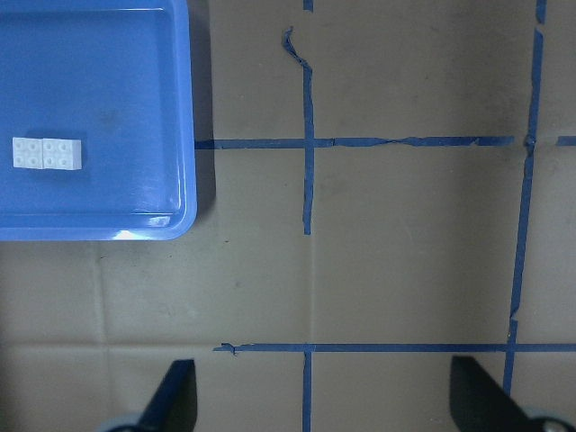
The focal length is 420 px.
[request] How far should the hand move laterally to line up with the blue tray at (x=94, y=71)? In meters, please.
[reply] left by 0.222
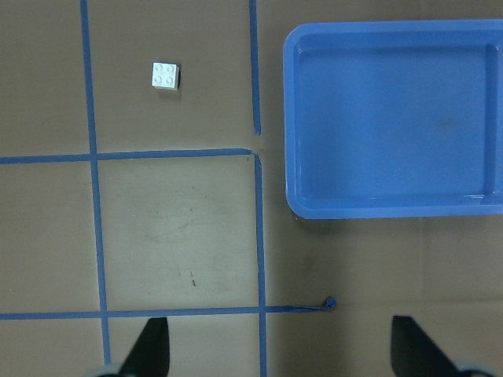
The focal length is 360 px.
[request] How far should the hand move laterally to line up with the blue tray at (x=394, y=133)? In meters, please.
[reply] right by 0.191
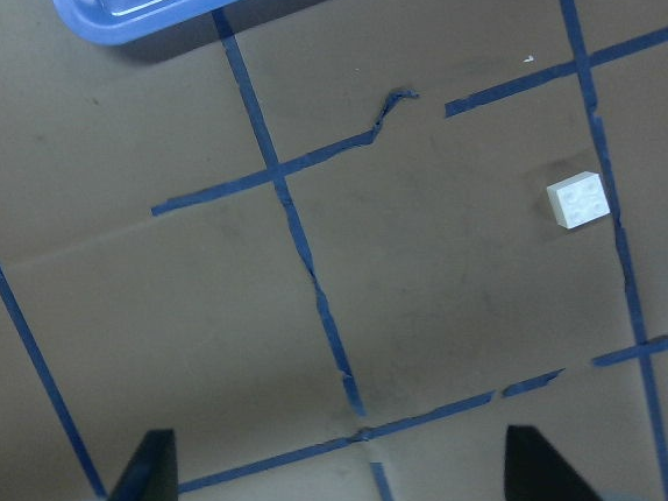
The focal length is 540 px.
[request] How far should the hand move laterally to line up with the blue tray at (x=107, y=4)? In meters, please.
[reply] left by 0.151
